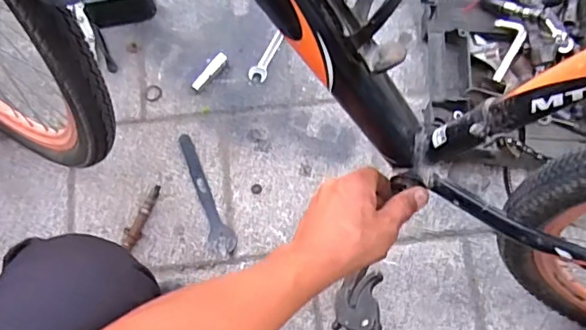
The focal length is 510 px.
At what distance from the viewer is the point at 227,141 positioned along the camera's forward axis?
0.861m

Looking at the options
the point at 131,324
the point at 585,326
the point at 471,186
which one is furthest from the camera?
the point at 585,326

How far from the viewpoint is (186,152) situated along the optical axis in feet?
2.775

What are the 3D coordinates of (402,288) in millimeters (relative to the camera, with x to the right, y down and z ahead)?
(171, 194, 804)

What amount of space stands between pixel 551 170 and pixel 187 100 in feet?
1.916

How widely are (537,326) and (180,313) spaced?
661mm

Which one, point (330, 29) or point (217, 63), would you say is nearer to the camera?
point (330, 29)

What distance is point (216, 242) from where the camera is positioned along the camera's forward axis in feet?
2.659

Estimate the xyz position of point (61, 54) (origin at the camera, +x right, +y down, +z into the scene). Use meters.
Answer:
(-0.201, -0.096, 0.446)

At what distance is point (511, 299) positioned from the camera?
31.62 inches

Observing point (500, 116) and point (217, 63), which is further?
point (217, 63)

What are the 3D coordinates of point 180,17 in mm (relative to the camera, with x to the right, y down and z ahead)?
(-199, -263, 910)

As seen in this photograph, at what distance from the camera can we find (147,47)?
0.885 metres

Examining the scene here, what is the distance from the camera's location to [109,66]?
877 millimetres

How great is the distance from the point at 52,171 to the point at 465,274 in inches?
26.81

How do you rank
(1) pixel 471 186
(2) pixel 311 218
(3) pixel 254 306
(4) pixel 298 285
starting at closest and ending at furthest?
(3) pixel 254 306, (4) pixel 298 285, (2) pixel 311 218, (1) pixel 471 186

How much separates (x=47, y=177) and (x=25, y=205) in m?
0.054

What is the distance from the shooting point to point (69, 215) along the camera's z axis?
811 millimetres

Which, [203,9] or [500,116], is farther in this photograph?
[203,9]

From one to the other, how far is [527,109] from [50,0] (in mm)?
367

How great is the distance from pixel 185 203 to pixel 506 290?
52.8cm

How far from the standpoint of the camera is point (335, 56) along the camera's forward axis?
1.370ft

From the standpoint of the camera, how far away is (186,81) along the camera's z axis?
0.879 metres
